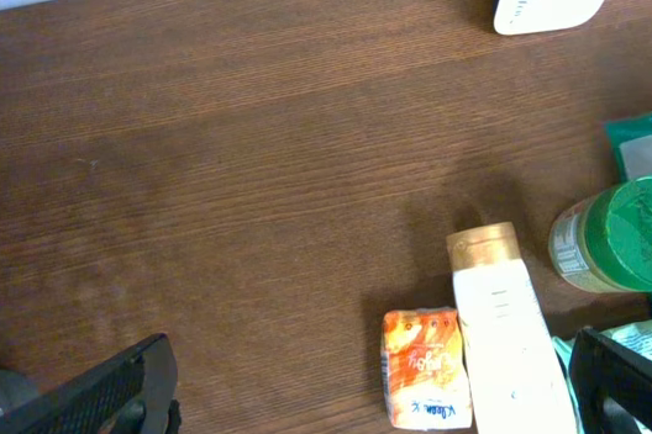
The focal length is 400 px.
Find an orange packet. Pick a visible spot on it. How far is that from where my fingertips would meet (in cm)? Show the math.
Where the fingertips would meet: at (371, 355), depth ≈ 9.5 cm
Orange packet: at (425, 377), depth ≈ 26.2 cm
Forward = object depth - fingertip depth = 26.2 - 9.5 = 16.7 cm
Right of the fingertips ≈ 3.3 cm
Down from the fingertips ≈ 7.4 cm
Total distance = sqrt(forward^2 + right^2 + down^2) = sqrt(16.7^2 + 3.3^2 + 7.4^2) = 18.6 cm
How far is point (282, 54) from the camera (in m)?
0.349
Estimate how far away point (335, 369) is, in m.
0.292
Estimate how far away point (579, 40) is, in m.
0.348
